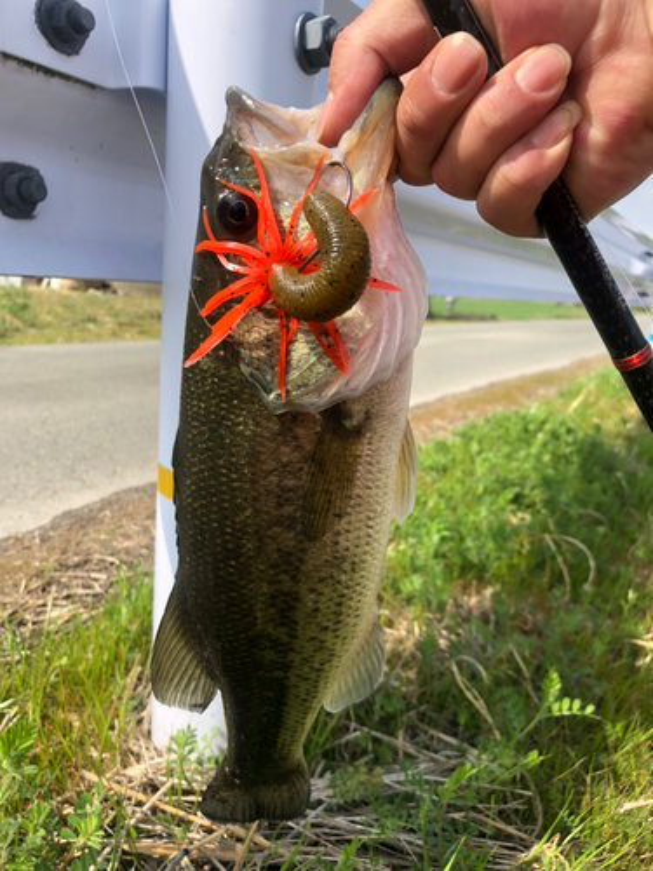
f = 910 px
- the black bolt at (314,40) depth: 45.3 centimeters
- depth of the surface at (249,450): 38.1 centimeters
- range to the fish: 38.1 centimeters
- sensor-to-orange soft plastic lure distance: 34.6 centimeters
- depth of the surface at (263,681): 41.5 centimeters
